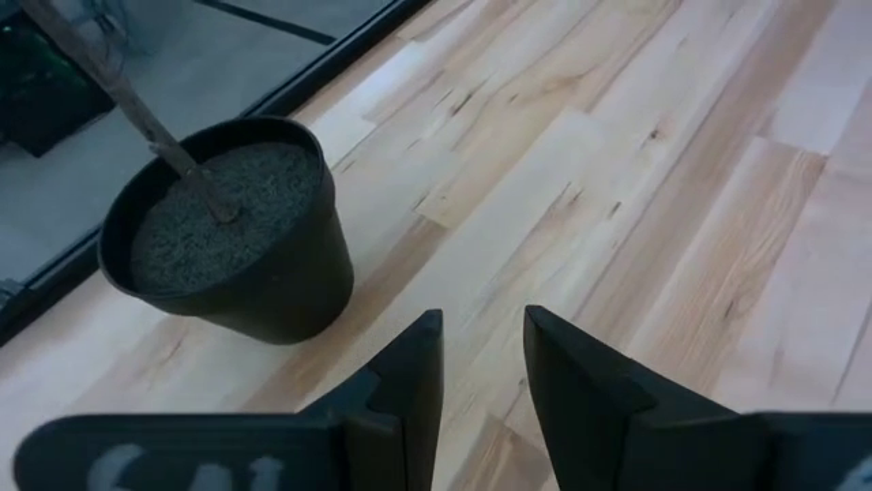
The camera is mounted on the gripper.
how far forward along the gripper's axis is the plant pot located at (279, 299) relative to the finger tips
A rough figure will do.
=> approximately 4 in
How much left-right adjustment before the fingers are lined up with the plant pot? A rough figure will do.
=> left: 4 in
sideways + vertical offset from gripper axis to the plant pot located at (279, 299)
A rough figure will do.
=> left: 4 in; down: 2 in
